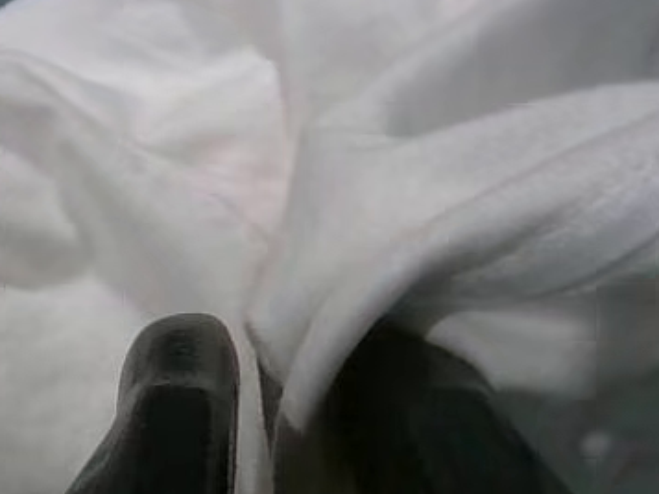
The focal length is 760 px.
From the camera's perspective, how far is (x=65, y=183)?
17.1 centimetres

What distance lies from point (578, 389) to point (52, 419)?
0.104 meters

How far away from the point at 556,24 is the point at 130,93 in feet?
0.360

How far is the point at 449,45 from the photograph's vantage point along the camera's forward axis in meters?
0.132

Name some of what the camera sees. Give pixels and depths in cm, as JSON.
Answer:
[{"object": "white garment", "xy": [388, 238], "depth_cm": 8.5}]

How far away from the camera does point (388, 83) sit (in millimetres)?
127

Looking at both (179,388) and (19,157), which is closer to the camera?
(179,388)

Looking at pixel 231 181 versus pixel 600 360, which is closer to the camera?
pixel 600 360

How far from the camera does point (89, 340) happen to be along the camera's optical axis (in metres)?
0.154

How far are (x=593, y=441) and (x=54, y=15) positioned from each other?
0.648 feet

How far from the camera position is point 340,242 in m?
0.089

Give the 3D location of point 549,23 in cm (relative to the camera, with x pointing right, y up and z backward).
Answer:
(3.8, 4.0, -14.0)

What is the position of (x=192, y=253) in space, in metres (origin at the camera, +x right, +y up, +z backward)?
(-0.027, -0.001, -0.140)

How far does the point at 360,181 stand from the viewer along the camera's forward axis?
0.310 ft

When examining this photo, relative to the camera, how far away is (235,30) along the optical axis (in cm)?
20.5

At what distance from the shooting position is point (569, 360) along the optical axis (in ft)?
0.298

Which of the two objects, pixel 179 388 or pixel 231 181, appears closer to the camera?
pixel 179 388

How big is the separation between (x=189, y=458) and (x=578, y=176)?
0.051 metres
